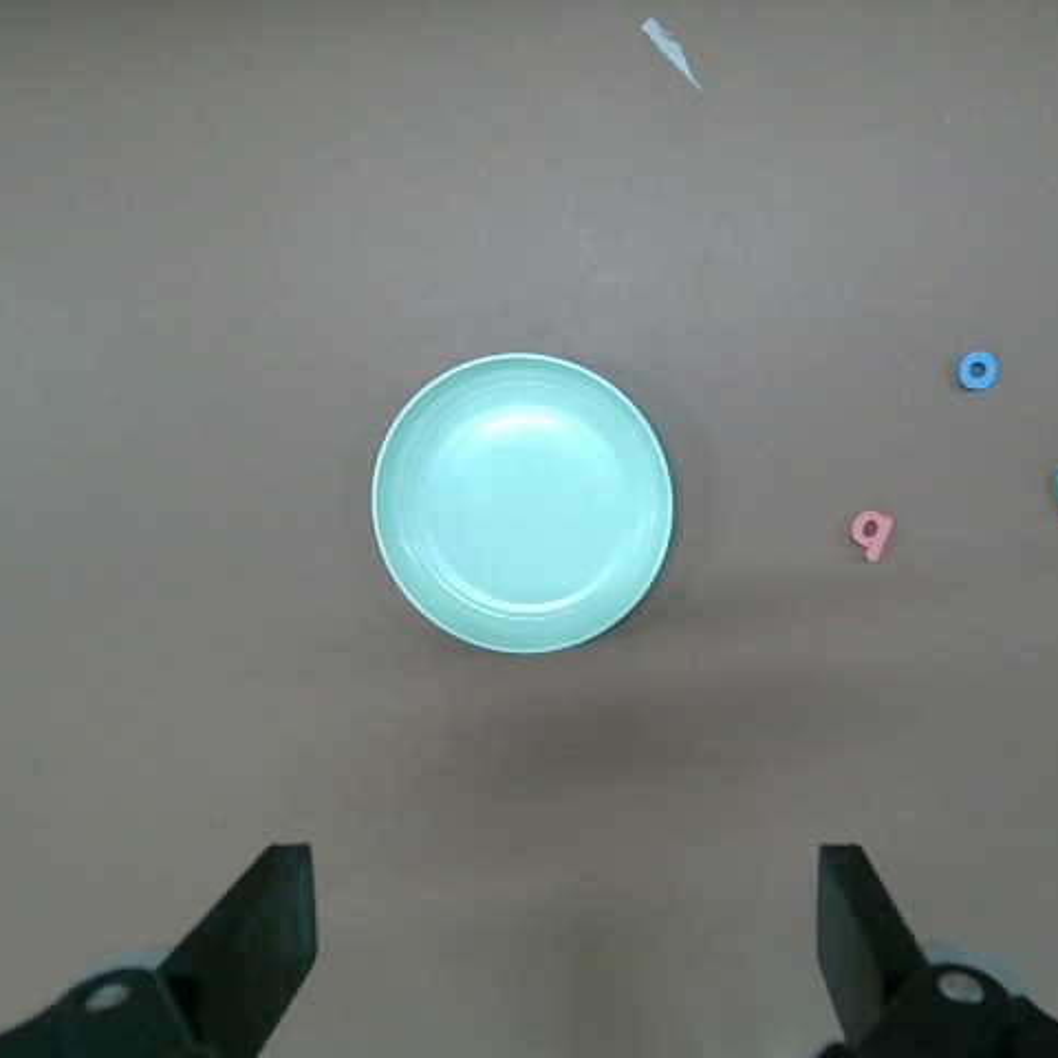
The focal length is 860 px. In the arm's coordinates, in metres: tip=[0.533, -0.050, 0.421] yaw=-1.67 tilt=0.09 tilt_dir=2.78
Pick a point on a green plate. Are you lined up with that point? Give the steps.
Green plate: at (521, 501)
Going straight down, the gripper lands at: (622, 519)
Offset right in the image ≈ -0.068 m
Offset up in the image ≈ 0.012 m
Image right, in the arm's axes = (cos(yaw), sin(yaw)) = (cos(-1.67), sin(-1.67)) = (-0.099, -0.995)
Image up, in the arm's axes = (-sin(yaw), cos(yaw)) = (0.995, -0.099)
Move = offset right × image right + offset up × image up = -0.068 × (-0.099, -0.995) + 0.012 × (0.995, -0.099) = (0.019, 0.066) m
Target = tip + move = (0.533, -0.050) + (0.019, 0.066) = (0.552, 0.016) m
Distance to move = √(0.019² + 0.066²) = 0.069 m
Lined up (within 0.02 m)? 0.069 ≥ 0.02, so no
